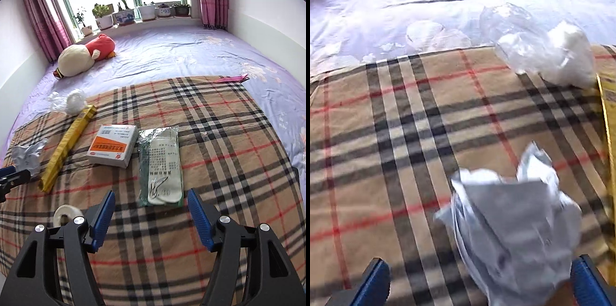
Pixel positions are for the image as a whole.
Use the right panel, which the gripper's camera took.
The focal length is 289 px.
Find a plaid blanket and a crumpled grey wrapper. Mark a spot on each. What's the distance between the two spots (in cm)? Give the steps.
Plaid blanket: pixel (341, 168), depth ~ 15.1 cm
Crumpled grey wrapper: pixel (512, 226), depth ~ 9.7 cm
Difference in the image plane ~ 9.3 cm
Depth difference = 15.1 - 9.7 = 5.4 cm
Total distance = sqrt(difference in the image plane**2 + depth difference**2) = sqrt(9.3**2 + 5.4**2) = 10.8 cm
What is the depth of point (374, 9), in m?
0.60
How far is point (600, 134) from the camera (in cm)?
17.8
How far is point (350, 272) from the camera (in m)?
0.13
